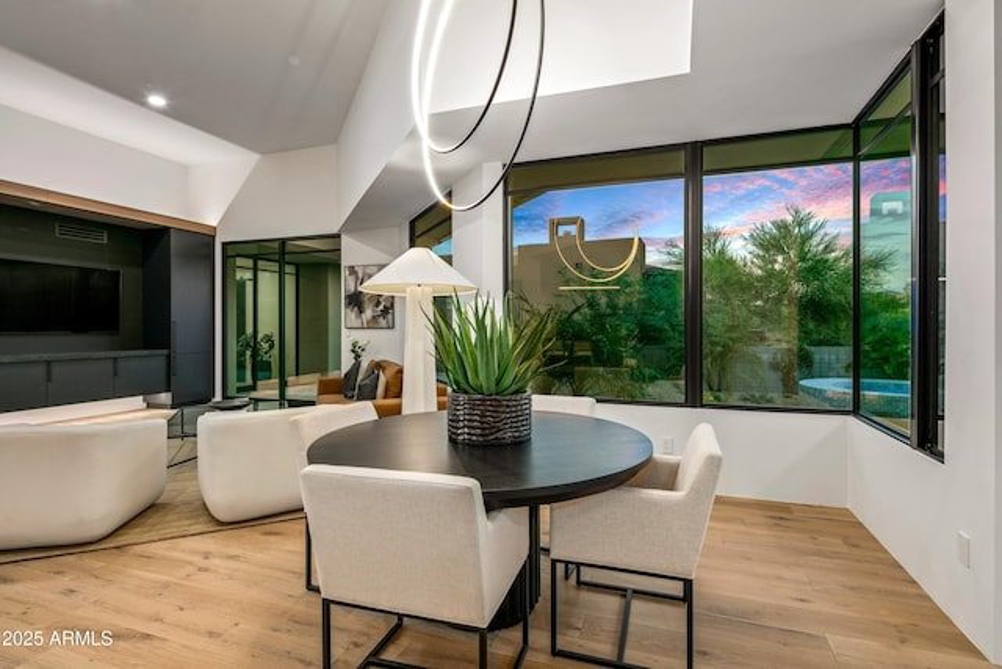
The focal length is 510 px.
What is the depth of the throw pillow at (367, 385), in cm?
492.6
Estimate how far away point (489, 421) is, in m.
1.954
